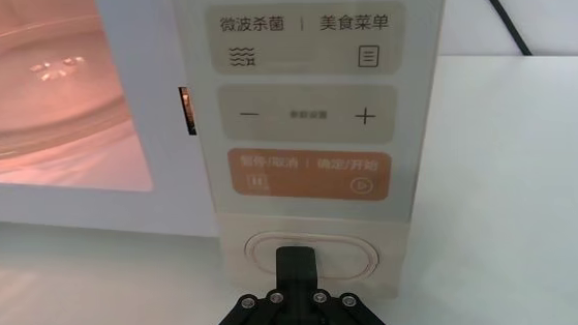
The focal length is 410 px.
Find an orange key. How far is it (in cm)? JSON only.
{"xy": [307, 175], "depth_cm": 15.2}
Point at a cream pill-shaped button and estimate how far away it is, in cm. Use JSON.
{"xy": [342, 252], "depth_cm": 17.2}
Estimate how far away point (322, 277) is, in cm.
18.5
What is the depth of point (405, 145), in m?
0.138
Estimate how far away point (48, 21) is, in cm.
43.5
